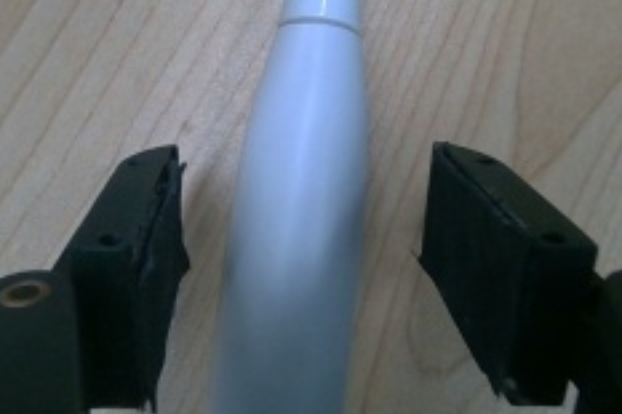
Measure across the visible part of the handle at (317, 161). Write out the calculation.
Real size ≈ 2.3 cm
Opposite edges: (243, 153), (365, 167)
Size in the image = √((365 − 243)² + (167 − 153)²) = 123 px
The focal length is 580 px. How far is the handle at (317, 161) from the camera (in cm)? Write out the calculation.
Distance = focal length × real size ÷ size in the image = 580 × 2.3 ÷ 123 = 10.8 cm
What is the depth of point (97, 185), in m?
0.124
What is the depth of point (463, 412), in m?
0.112
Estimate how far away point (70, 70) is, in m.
0.128
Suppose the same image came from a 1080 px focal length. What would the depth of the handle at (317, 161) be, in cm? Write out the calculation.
Distance = focal length × real size ÷ size in the image = 1080 × 2.3 ÷ 123 = 20.2 cm
